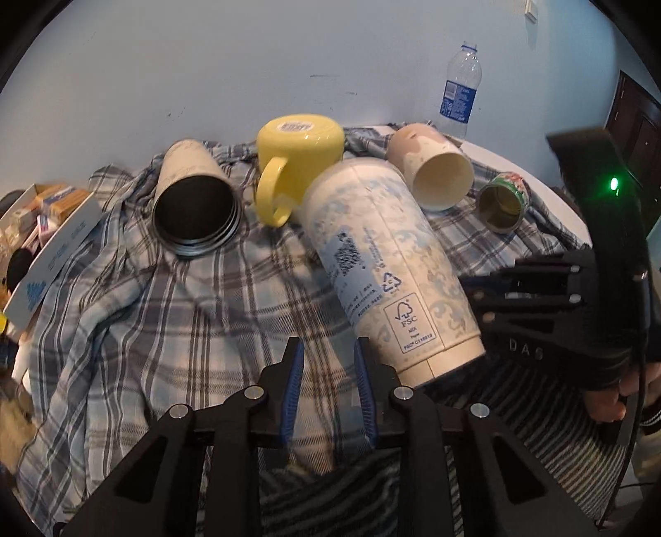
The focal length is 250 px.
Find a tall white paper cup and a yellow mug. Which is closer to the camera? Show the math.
Tall white paper cup: pixel (388, 269), depth ≈ 12.7 cm
Yellow mug: pixel (297, 146), depth ≈ 18.7 cm
Depths: 12.7 < 18.7
Answer: tall white paper cup
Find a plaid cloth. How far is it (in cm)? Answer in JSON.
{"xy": [139, 331], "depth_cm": 16.4}
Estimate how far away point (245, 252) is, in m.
0.21
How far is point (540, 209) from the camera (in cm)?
27.2
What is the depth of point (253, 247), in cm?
21.4
